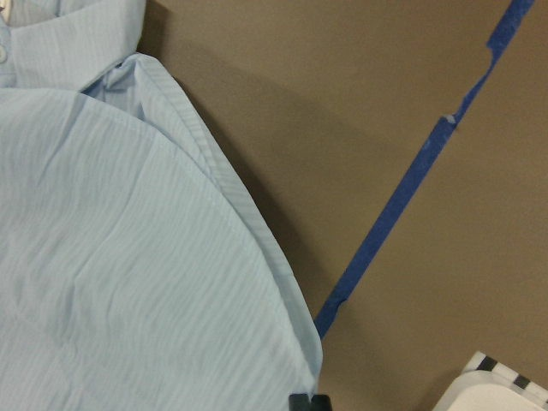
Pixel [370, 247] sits 9 in from the camera.
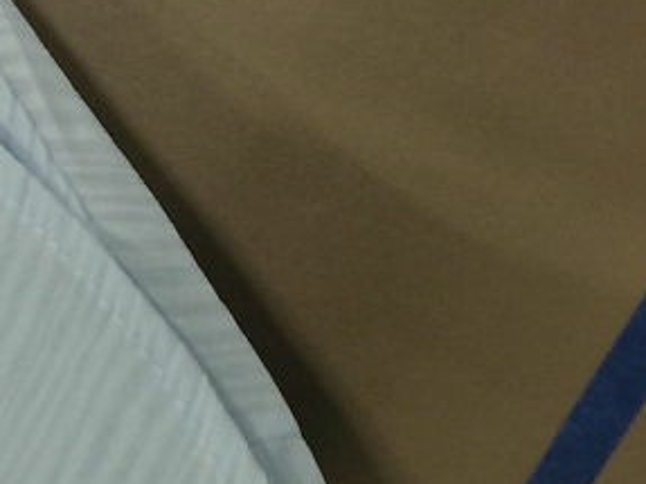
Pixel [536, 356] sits 8 in from the camera.
